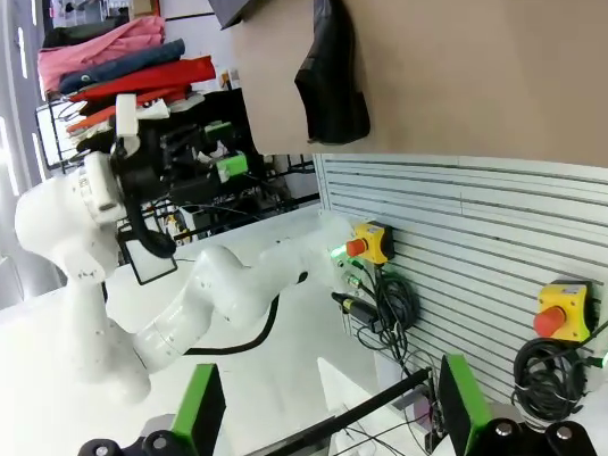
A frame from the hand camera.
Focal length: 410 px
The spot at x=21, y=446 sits 99.2 centimeters from the camera.
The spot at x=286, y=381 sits 130.9 centimeters from the camera.
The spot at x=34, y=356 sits 101.5 centimeters from the camera.
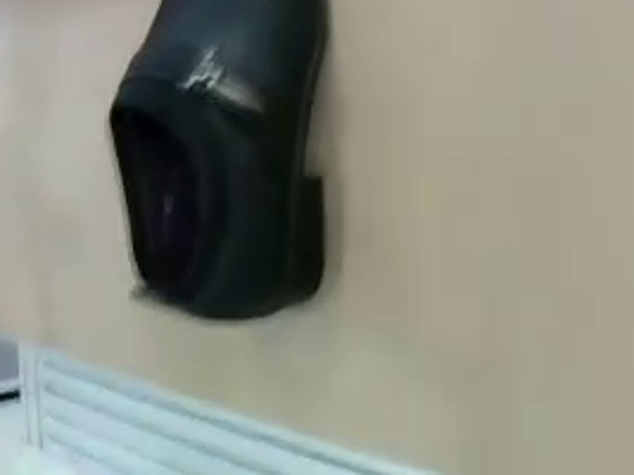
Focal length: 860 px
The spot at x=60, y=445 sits 97.9 centimeters from the camera.
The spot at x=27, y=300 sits 71.9 centimeters from the camera.
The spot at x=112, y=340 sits 63.3 centimeters from the camera.
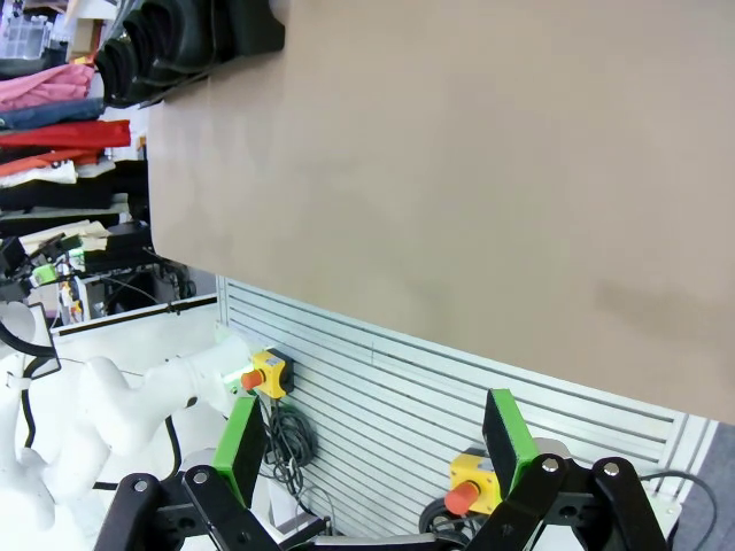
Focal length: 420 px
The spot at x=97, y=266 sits 246.6 centimeters from the camera.
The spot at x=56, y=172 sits 141.5 centimeters from the camera.
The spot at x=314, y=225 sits 52.9 centimeters from the camera.
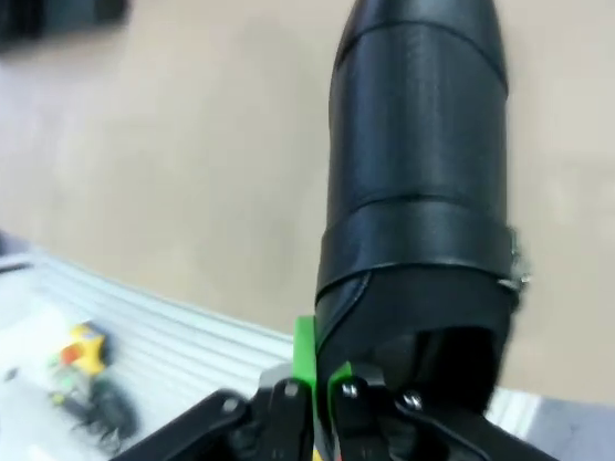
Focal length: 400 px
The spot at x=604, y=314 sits 29.2 centimeters from the camera.
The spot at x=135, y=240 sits 48.0 centimeters from the camera.
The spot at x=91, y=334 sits 70.5 centimeters from the camera.
